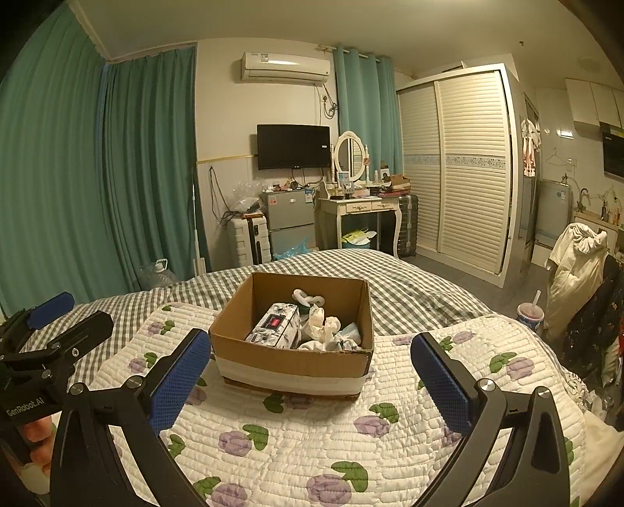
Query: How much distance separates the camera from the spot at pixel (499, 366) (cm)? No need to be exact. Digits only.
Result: 22
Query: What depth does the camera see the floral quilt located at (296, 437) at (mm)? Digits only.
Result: 247
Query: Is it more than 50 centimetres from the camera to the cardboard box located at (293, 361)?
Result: nope
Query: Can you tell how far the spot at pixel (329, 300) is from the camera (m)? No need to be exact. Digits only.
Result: 0.45
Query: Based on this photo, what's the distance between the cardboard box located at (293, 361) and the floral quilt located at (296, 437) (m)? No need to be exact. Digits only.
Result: 0.11
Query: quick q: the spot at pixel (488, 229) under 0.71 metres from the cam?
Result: nope
